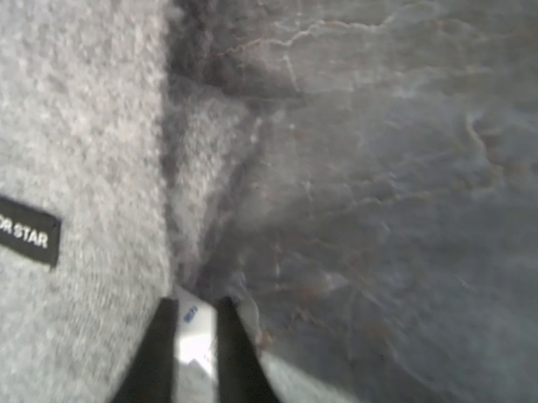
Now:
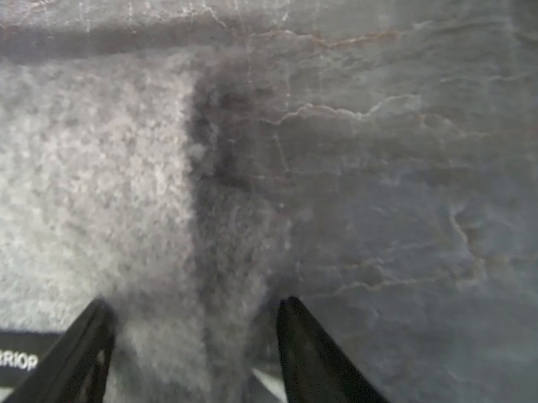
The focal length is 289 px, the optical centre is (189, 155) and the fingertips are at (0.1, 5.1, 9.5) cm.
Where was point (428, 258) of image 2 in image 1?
[442, 169]
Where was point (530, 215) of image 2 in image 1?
out of view
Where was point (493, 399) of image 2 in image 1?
[506, 307]
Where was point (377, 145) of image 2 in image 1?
[391, 57]
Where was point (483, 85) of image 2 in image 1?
out of view
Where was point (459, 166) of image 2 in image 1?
[478, 72]
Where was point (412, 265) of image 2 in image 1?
[426, 177]
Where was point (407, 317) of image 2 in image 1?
[420, 230]
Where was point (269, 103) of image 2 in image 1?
[279, 24]
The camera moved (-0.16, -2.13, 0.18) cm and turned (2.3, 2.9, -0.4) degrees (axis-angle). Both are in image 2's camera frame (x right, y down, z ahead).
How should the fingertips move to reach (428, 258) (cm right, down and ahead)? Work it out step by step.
Same point in image 1: (442, 169)
Lens distortion: small
With the camera's turn undone = (442, 169) rotated by (-2.3, -2.9, 0.4) degrees = (418, 181)
Shift in y = 181 - 258 = -77 px
Pixels from centre = 181 - 155 = 26 px
Depth = (focal length * move down - pixels from centre * move ahead) / shift = (289 * (-2.13) - 26 * 0.18) / (-77) = (-615.57 - 4.68) / (-77) = -620.25 / (-77) = 8.1 cm
Right of the camera ≈ 6.7 cm
Down from the camera ≈ 2.7 cm
From the fingertips = (right, down, depth) - fingertips = (6.7, 2.7, 8.1) - (0.1, 5.1, 9.5) = (6.6, -2.4, -1.4) cm
If I closed now, would that point be between the fingertips? no
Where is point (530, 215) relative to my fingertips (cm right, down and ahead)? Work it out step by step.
Same point in image 1: out of view, so can't triangulate
Depth ≈ 8.0 cm
Right of the camera = (x - centre x) * depth / focal length = (530 - 189) * 8.0 / 289 = 9.4 cm
Down from the camera = (y - centre y) * depth / focal length = (215 - 155) * 8.0 / 289 = 1.7 cm
From the fingertips = (right, down, depth) - fingertips = (9.4, 1.7, 8.0) - (0.1, 5.1, 9.5) = (9.3, -3.4, -1.5) cm
If I closed now, would that point be between the fingertips? no
